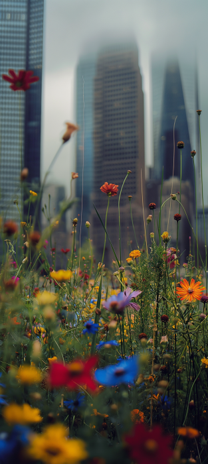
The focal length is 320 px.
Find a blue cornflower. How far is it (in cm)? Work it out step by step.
Position in the image: (118, 372)
Edge pixels: (96, 380), (138, 366)
Size in pixels = sqrt((138 - 96)^2 + (380 - 366)^2) = 44 px
Actual size ≈ 4.9 cm
Depth = focal length * actual size / size in pixels = 320 * 4.9 / 44 = 35.6 cm
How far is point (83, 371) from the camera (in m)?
0.316
